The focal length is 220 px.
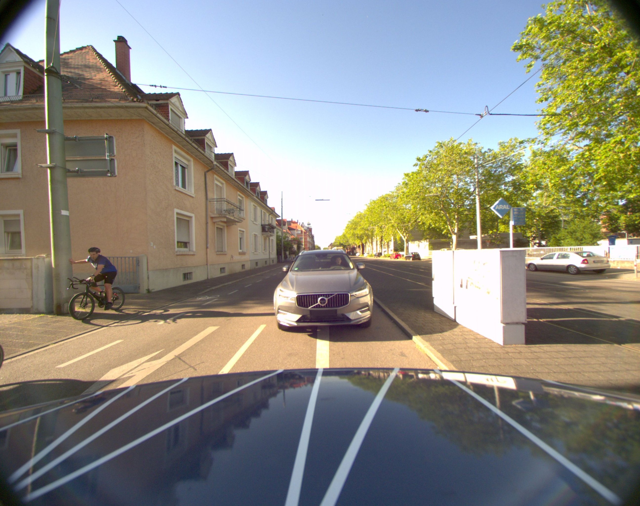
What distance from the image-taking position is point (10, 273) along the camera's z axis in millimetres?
5772

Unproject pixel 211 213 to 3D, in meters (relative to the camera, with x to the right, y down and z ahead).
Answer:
(-7.14, -2.77, 14.65)

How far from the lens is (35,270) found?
5.78 m

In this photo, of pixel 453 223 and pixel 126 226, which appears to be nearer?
pixel 126 226

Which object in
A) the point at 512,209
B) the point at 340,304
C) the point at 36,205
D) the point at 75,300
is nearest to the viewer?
the point at 340,304

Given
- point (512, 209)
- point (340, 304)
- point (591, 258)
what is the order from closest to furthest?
point (340, 304) → point (591, 258) → point (512, 209)

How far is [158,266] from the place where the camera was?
991 centimetres

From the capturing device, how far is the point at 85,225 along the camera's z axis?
9210 mm

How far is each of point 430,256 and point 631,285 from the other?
31.9 m

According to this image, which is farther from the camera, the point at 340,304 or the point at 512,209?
the point at 512,209

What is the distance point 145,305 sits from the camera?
7955 millimetres

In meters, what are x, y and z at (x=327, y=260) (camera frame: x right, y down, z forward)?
(0.15, 0.12, 5.74)

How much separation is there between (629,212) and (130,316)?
7092 cm

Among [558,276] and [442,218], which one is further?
[442,218]

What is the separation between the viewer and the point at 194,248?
12.7 m

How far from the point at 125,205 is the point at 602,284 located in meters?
20.6

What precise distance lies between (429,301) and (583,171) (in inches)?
541

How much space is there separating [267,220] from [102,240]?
20.6 m

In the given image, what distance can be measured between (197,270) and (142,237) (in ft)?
13.0

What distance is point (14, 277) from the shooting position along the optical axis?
576 centimetres

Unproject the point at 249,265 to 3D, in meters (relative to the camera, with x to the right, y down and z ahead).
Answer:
(-6.98, 0.99, 21.93)

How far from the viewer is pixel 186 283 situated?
11830mm

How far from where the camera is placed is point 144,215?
9.23m
